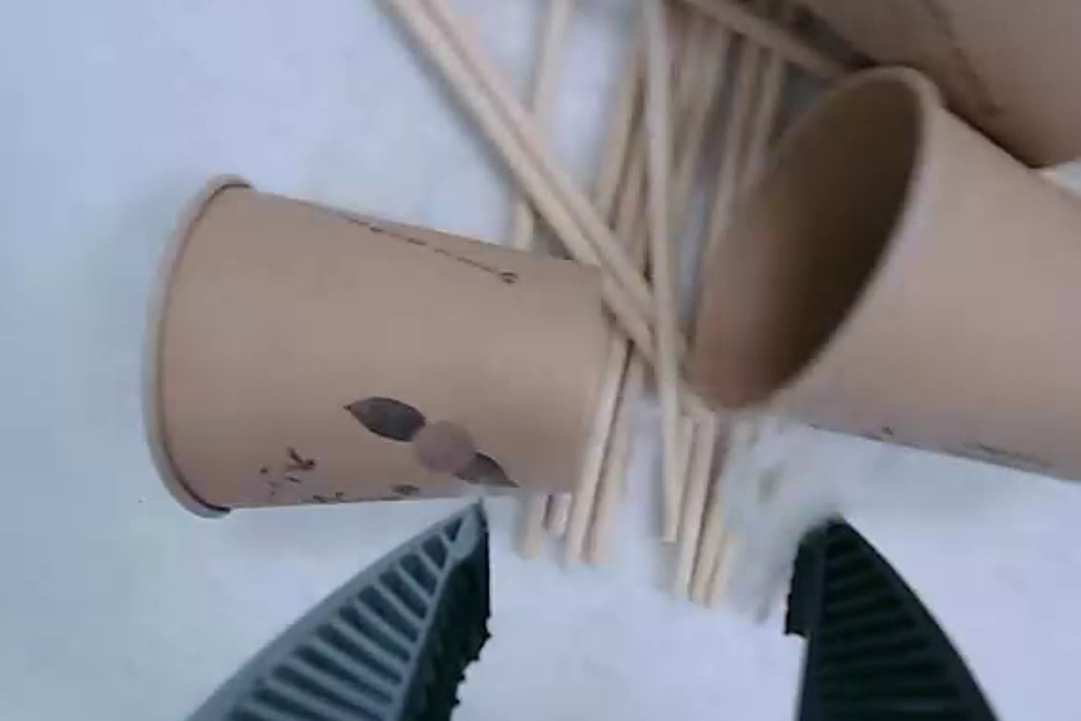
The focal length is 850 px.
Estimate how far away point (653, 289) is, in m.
0.223
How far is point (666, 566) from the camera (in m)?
0.248
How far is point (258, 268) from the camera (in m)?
0.165
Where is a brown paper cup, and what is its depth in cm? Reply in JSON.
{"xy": [909, 291], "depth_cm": 14.5}
